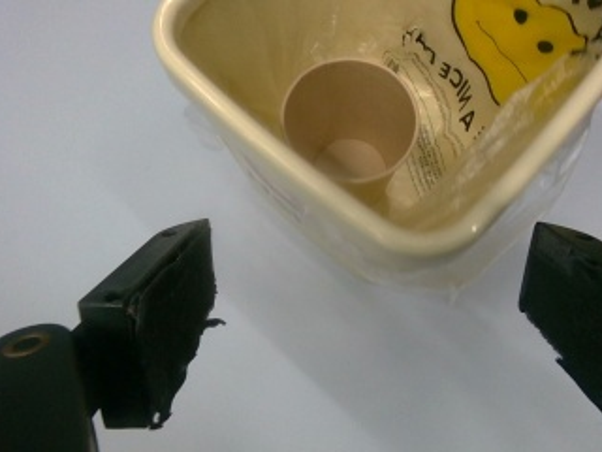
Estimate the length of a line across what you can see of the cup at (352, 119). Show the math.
Physical size ≈ 7.8 cm
Edges: (302, 79), (400, 158)
Apparent size = √((400 − 302)² + (158 − 79)²) = 126 px
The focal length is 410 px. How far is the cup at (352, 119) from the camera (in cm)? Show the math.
Distance = focal length × physical size ÷ apparent size = 410 × 7.8 ÷ 126 = 25.4 cm
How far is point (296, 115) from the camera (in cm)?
23.8
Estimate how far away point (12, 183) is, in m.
0.301
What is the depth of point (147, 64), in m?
0.326
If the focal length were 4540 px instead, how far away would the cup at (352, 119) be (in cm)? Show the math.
Distance = focal length × physical size ÷ apparent size = 4540 × 7.8 ÷ 126 = 281.0 cm
